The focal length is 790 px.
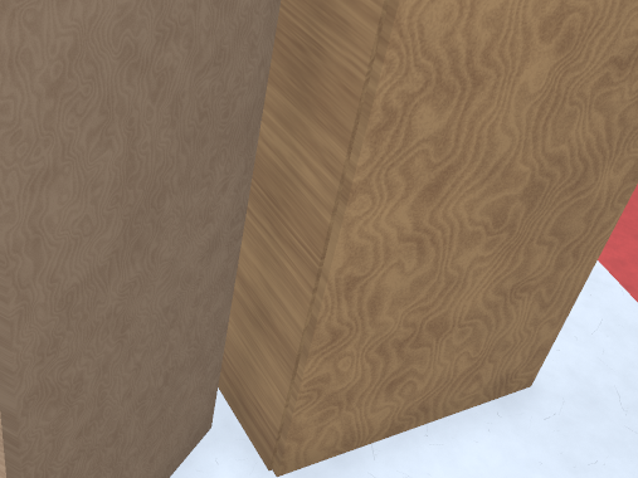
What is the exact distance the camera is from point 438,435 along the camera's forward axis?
0.772 meters

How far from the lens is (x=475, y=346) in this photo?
2.413 ft

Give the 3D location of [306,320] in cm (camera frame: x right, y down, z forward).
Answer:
(-0.9, 6.1, 59.3)

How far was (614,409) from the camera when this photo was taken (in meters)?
0.852

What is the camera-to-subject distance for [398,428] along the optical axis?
0.756 metres

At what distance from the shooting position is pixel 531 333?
0.779m

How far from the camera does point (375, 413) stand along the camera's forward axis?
0.716m

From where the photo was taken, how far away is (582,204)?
0.679m

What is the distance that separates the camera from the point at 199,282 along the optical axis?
55.6 cm

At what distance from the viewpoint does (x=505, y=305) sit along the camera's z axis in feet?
2.352
